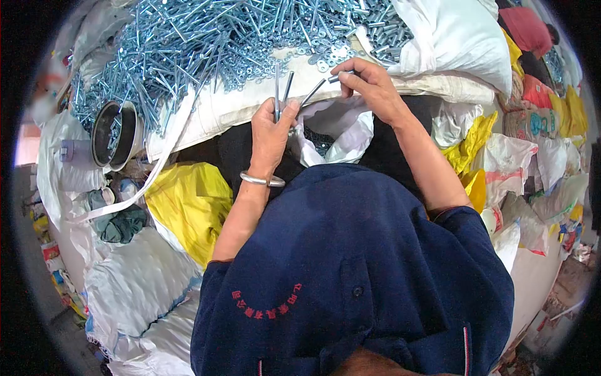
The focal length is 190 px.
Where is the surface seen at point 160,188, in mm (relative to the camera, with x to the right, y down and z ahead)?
(-491, 8, 494)

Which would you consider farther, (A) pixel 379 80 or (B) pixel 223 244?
(B) pixel 223 244

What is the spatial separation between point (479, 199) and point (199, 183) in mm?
939

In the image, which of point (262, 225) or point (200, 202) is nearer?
point (262, 225)

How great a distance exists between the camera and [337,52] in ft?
1.169

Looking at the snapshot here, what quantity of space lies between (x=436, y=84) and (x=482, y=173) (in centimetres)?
35.1

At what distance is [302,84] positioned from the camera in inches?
14.90

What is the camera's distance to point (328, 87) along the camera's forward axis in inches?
15.04

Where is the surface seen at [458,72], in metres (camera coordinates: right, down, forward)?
(0.427, -0.326, 0.358)

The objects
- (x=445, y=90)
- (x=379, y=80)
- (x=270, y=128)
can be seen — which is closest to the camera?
(x=379, y=80)

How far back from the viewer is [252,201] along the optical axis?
315 millimetres

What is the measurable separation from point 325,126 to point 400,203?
675 millimetres

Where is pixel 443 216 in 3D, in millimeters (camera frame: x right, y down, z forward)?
(222, 52, 262)

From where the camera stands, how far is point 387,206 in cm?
26.0

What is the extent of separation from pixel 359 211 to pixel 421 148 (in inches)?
5.73

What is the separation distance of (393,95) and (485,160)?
649 millimetres

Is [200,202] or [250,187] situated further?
[200,202]

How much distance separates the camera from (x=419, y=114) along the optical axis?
546mm

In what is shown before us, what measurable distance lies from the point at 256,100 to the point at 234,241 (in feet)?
0.945

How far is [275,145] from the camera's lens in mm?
297

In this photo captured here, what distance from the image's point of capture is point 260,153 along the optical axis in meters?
0.297

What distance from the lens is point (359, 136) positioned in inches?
21.35

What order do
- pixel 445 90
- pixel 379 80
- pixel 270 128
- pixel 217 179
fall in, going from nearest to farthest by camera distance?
pixel 379 80 < pixel 270 128 < pixel 445 90 < pixel 217 179
